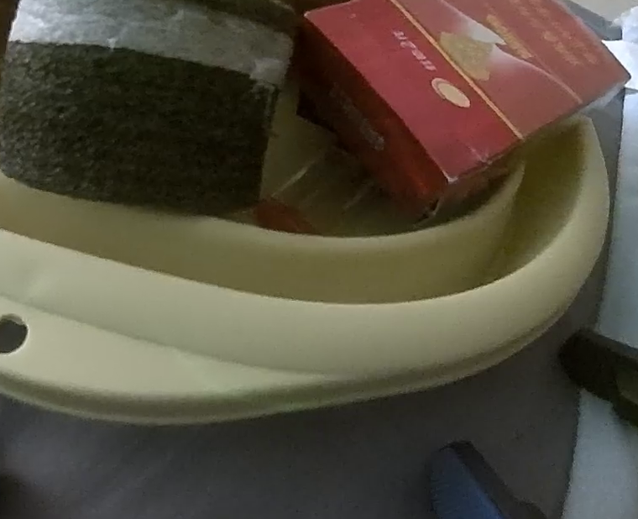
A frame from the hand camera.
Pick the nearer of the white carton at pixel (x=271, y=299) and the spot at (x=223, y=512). I don't see any white carton in this image.
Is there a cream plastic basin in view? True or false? True.
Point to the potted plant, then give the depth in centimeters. The camera can't see the potted plant from here.
